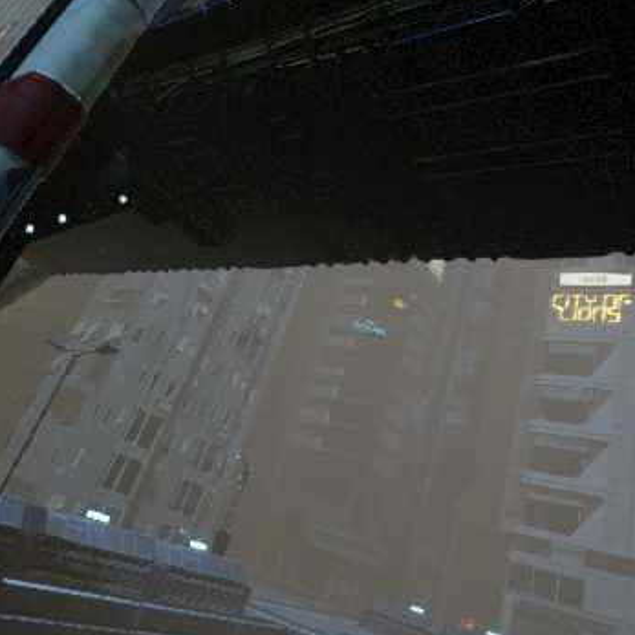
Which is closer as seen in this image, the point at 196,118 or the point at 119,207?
the point at 196,118

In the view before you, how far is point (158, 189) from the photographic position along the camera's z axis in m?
9.59

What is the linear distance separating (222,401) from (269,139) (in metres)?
39.6

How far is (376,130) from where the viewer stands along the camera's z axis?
25.0 feet

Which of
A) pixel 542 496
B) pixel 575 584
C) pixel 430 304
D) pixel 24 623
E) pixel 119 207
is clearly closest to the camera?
pixel 119 207

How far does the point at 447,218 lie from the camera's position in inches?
351

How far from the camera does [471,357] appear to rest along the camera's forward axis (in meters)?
72.8

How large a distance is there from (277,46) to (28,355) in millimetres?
50489

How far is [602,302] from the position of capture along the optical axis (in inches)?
2812

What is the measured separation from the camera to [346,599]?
203ft

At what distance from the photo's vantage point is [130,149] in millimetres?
9206

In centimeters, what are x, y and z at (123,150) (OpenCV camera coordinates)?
(-294, -261, 911)

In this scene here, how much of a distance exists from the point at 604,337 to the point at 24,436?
61.3 metres

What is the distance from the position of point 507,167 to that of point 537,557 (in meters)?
65.6

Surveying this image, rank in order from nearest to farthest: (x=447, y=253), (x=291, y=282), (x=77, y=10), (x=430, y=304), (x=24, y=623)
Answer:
(x=77, y=10) → (x=447, y=253) → (x=24, y=623) → (x=291, y=282) → (x=430, y=304)

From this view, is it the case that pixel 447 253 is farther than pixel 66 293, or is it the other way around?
pixel 66 293

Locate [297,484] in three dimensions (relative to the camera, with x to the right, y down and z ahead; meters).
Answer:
(-1.75, 17.12, 64.45)

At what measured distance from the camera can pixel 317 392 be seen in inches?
2709

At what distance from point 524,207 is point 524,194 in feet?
0.97

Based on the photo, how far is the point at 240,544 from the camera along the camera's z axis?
207 ft

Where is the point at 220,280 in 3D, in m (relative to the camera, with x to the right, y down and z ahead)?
(-7.26, -3.09, 46.03)

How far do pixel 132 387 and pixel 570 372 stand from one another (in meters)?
52.3

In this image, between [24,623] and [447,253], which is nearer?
[447,253]
